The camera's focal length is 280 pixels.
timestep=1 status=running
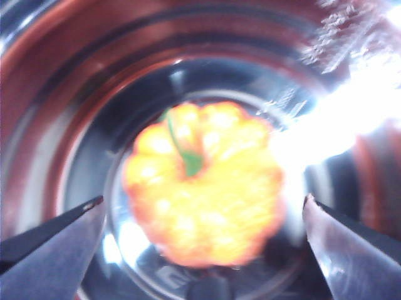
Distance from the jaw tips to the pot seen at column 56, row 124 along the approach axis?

Around 1.7 inches.

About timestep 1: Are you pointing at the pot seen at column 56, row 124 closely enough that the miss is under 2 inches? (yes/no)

No.

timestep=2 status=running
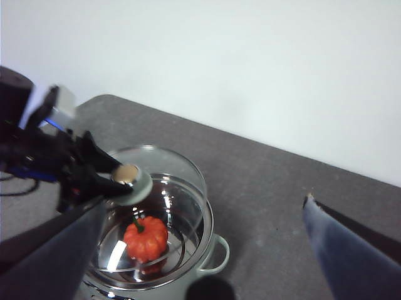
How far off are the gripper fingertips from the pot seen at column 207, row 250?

Around 13.8 inches.

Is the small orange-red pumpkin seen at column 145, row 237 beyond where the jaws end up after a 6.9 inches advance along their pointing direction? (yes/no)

Yes.

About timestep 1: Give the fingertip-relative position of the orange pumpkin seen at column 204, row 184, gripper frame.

0.0 inches to the left, then 0.6 inches up, then 0.3 inches back.

